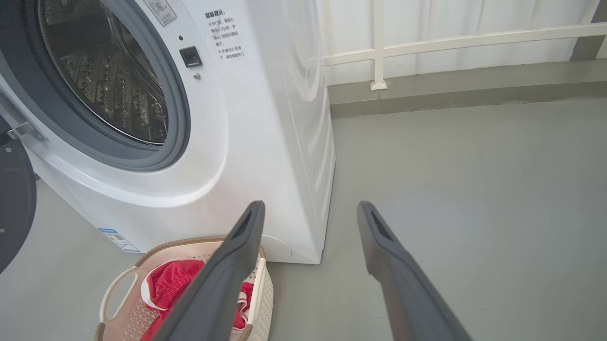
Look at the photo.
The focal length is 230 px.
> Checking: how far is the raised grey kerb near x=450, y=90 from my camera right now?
89.8 cm
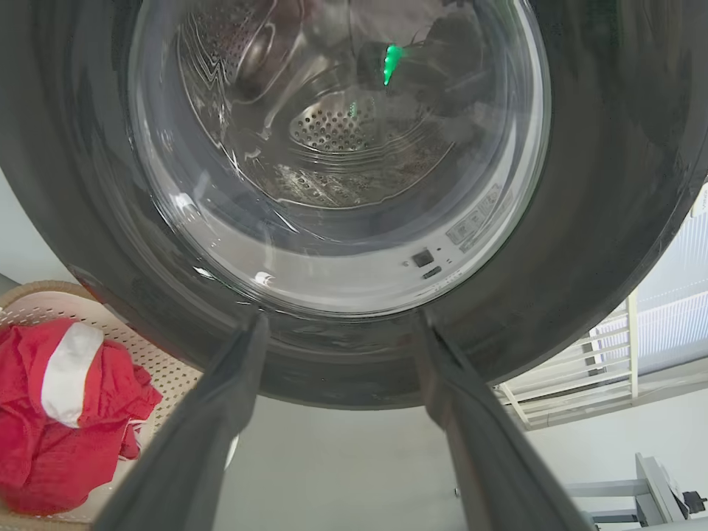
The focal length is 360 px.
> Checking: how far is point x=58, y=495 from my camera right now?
33.5 cm
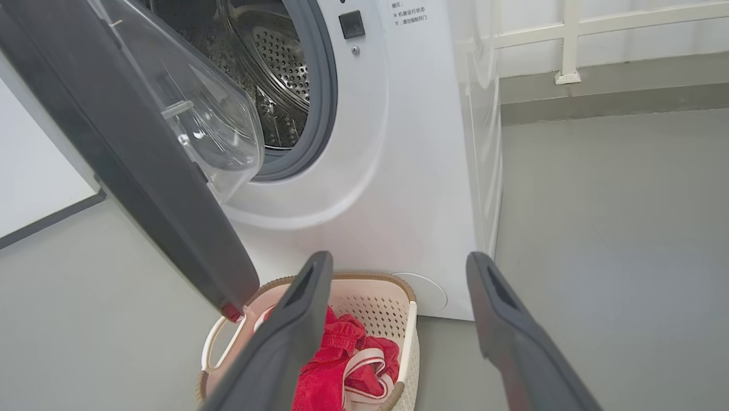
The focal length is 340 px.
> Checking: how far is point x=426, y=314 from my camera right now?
52.4 cm
